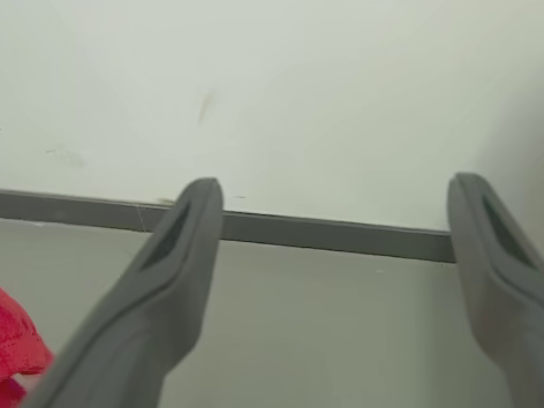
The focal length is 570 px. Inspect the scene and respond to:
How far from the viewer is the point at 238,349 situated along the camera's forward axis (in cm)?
57.3

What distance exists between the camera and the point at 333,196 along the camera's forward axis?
591 millimetres

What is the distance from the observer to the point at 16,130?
24.40 inches

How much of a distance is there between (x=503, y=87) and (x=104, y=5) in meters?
0.342

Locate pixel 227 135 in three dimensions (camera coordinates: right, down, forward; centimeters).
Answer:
(-4.2, -6.7, 56.0)

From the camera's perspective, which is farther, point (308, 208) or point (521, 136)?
point (308, 208)

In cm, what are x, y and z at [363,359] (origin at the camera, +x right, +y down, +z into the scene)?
(9.0, 15.0, 55.7)

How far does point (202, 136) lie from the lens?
0.569 meters

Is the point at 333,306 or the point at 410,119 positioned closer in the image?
the point at 410,119

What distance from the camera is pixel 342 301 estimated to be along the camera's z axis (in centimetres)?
60.6

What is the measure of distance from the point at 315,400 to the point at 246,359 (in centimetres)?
7.9

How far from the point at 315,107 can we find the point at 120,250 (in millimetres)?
303

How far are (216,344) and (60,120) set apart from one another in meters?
0.278

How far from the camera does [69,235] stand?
699 millimetres

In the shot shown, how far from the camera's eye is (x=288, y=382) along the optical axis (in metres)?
0.546

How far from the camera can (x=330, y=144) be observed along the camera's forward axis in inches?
21.26

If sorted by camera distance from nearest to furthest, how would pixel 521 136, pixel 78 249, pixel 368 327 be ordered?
pixel 521 136, pixel 368 327, pixel 78 249

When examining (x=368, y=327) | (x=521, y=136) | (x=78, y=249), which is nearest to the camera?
(x=521, y=136)

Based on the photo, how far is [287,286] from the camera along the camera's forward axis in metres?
0.624

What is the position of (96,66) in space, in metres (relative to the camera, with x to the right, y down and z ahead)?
(-0.162, -0.129, 0.535)

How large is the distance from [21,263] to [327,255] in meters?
0.352

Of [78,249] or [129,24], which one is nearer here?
[129,24]

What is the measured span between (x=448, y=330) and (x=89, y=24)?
44.9 cm
